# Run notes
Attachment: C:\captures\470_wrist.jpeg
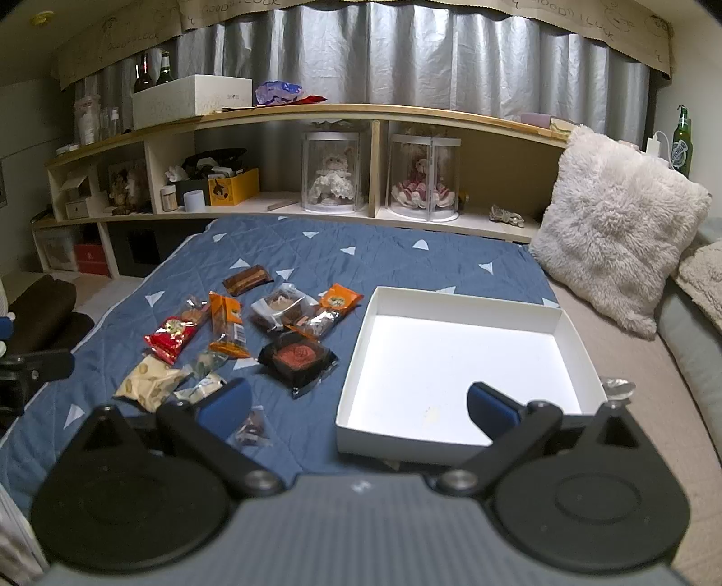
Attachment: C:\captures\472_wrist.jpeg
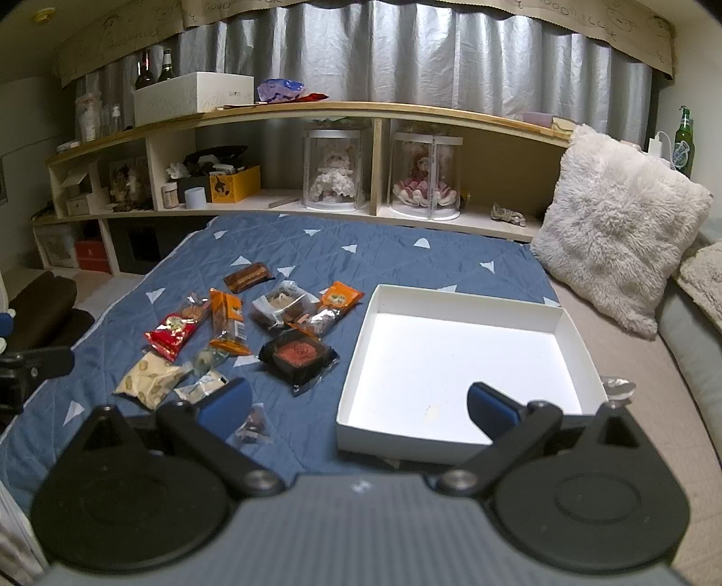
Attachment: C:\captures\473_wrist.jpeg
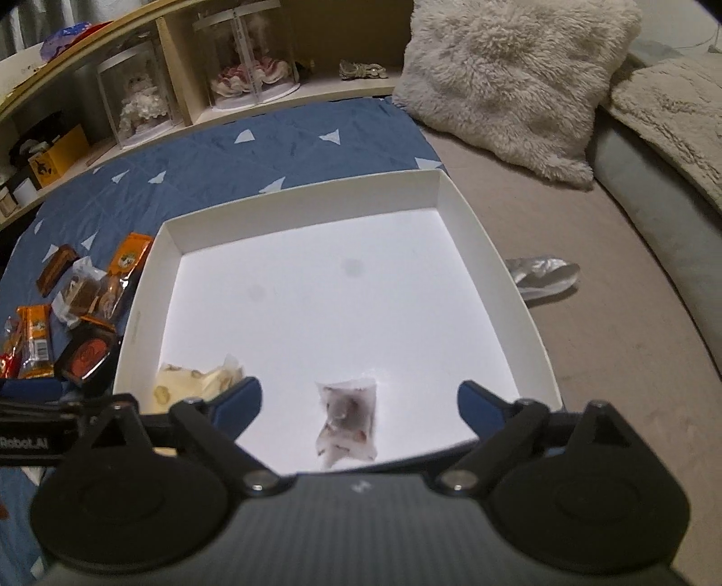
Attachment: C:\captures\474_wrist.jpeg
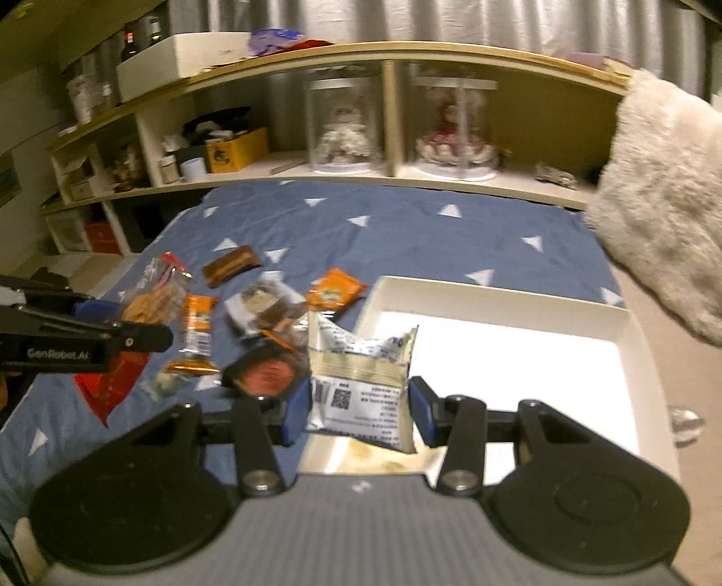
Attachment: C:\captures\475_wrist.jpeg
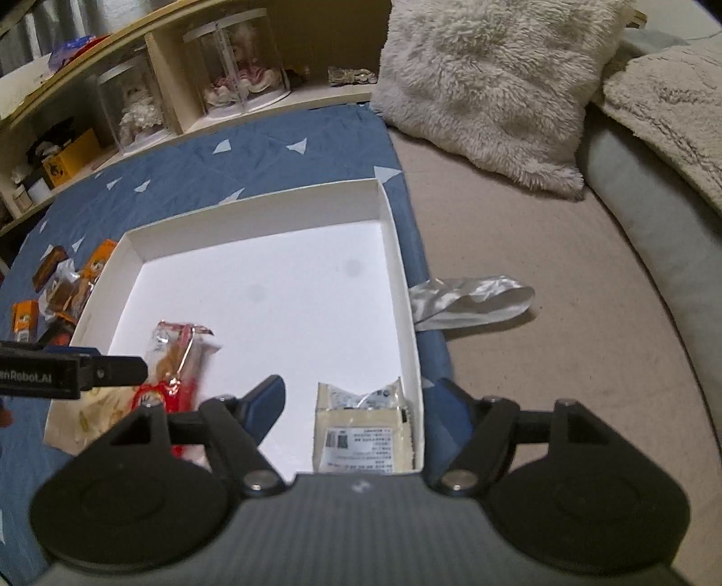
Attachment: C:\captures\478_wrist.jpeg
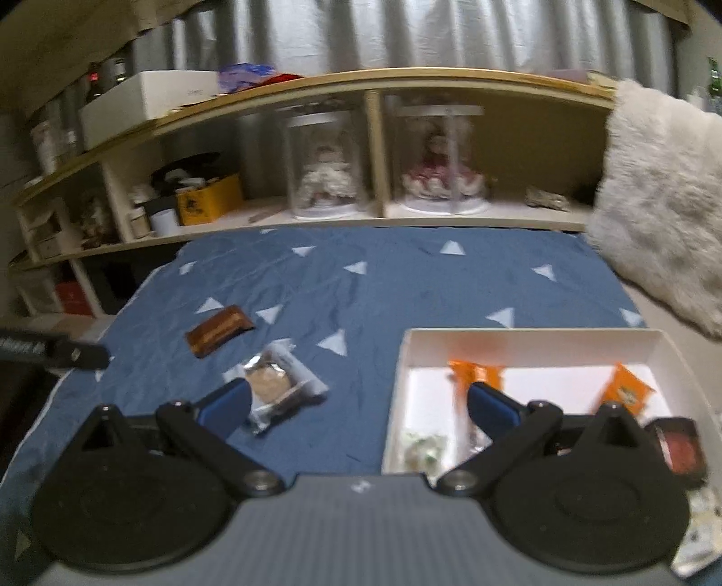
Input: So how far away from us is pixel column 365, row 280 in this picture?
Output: about 0.48 m
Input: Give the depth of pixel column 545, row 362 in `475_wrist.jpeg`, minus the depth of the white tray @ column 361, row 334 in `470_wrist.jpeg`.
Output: -0.18 m
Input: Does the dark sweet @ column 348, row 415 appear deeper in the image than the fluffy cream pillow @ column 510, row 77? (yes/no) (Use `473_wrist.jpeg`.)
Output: no
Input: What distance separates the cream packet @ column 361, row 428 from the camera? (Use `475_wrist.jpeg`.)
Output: about 0.20 m
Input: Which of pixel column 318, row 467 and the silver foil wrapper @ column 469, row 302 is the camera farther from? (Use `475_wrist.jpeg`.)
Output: the silver foil wrapper @ column 469, row 302
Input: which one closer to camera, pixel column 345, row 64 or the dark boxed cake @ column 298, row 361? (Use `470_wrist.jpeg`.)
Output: the dark boxed cake @ column 298, row 361
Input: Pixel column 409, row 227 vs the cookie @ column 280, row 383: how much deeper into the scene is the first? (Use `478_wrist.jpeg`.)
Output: about 0.29 m
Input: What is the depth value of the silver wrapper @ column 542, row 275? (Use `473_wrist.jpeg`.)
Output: about 0.31 m
